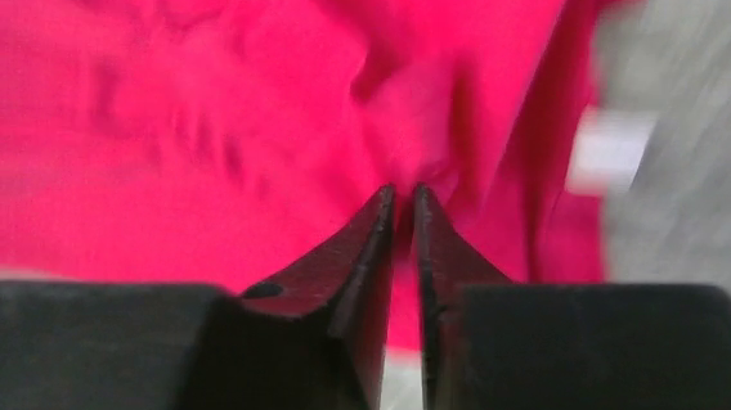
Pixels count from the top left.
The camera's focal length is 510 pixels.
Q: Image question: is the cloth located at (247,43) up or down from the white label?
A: up
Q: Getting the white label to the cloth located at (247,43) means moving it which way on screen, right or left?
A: left
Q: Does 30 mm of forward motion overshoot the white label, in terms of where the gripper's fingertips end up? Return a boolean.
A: false
